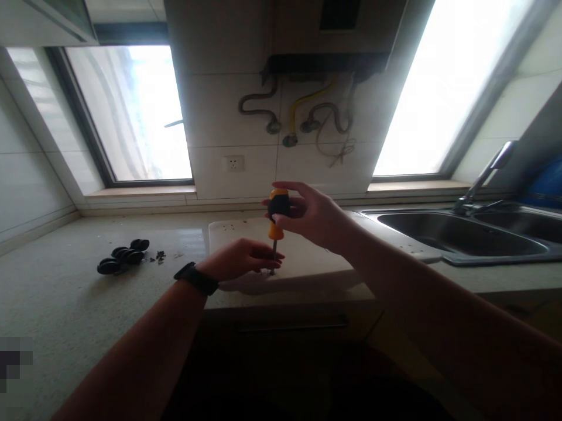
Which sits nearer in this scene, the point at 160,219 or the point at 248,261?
the point at 248,261

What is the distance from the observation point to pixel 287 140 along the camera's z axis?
29.61 inches

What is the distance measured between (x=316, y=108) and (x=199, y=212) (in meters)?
0.72

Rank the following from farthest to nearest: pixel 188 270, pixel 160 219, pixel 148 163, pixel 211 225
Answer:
pixel 148 163
pixel 160 219
pixel 211 225
pixel 188 270

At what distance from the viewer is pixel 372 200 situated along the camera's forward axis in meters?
1.07

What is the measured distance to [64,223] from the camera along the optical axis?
1.972 ft

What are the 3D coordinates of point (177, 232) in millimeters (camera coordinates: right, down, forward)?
(-399, 115, 641)

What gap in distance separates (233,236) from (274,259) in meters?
0.19

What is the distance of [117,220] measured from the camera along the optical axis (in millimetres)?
687

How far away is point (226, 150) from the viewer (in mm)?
715

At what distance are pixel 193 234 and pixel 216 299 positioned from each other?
0.35 meters

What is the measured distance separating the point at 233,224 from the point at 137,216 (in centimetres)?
57.7

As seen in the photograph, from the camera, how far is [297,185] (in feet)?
0.89

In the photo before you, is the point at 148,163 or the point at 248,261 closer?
the point at 248,261

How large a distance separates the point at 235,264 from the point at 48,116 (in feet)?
3.57

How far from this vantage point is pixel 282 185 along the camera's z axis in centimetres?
27.9

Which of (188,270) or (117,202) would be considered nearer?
(188,270)

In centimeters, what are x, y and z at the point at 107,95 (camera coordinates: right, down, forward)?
(-90.7, -81.7, 76.2)

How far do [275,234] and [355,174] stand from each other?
2.506 feet

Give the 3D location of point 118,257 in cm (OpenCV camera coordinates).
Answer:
(-42.6, 16.7, 39.9)

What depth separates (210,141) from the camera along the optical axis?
677 millimetres

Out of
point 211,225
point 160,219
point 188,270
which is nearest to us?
point 188,270

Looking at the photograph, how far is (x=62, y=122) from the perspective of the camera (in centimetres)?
57.6
